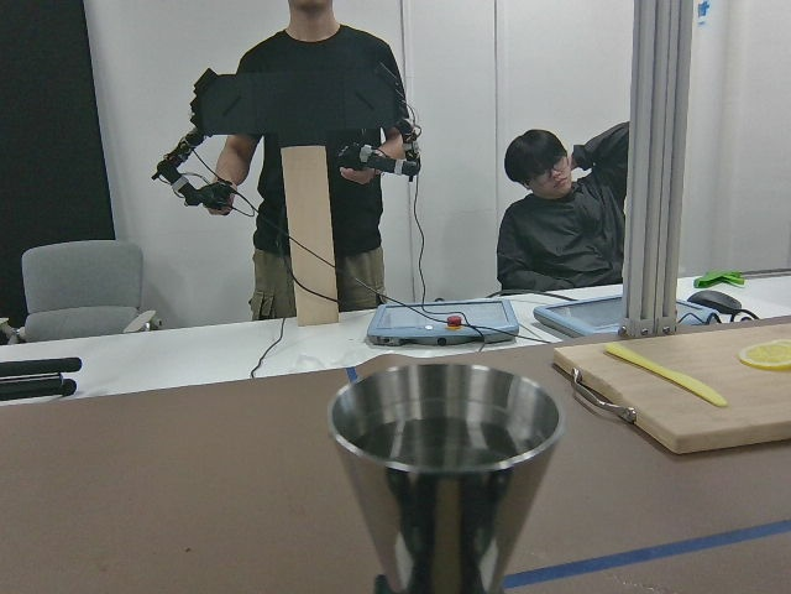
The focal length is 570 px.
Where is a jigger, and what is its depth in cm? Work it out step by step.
Position in the image: (454, 532)
Opposite edges: (349, 478), (540, 478)
Size in pixels = 540 − 349 = 191 px
Real size ≈ 6.8 cm
Distance = focal length × real size ÷ size in pixels = 570 × 6.8 ÷ 191 = 20.3 cm
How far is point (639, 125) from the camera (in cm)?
69.5
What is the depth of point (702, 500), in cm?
40.3
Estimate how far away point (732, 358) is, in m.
0.624
